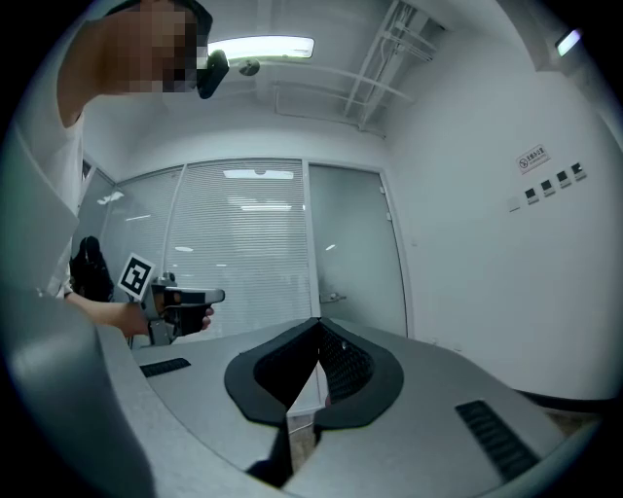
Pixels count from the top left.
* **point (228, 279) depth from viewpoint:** 3 feet
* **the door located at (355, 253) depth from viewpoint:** 4 feet
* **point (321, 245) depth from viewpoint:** 4 feet
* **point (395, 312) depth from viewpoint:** 4 feet
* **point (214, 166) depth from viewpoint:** 4 feet
